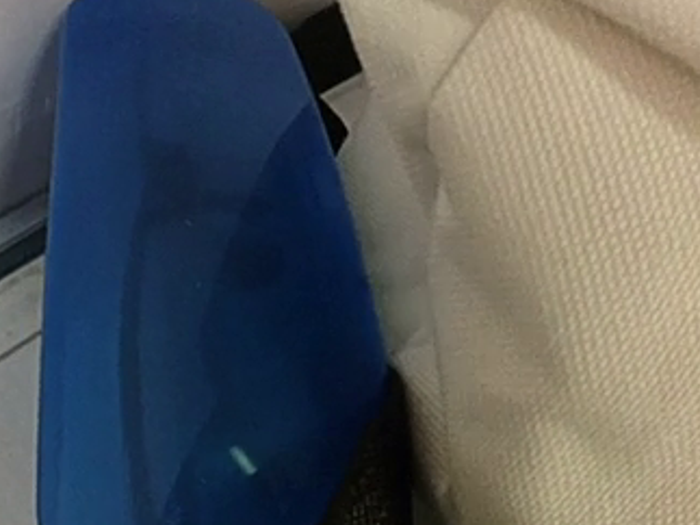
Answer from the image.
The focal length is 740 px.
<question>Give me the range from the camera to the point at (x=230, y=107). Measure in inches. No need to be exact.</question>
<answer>5 in.</answer>
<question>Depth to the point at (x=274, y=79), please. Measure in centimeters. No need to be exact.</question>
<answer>Maybe 14 cm.</answer>
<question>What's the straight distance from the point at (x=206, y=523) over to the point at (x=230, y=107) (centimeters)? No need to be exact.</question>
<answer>Close to 8 cm.</answer>
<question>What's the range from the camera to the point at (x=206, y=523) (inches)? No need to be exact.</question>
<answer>Roughly 3 in.</answer>
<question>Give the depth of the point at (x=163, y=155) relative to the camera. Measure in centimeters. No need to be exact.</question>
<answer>12 cm, roughly.</answer>
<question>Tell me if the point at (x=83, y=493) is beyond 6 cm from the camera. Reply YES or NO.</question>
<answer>YES</answer>
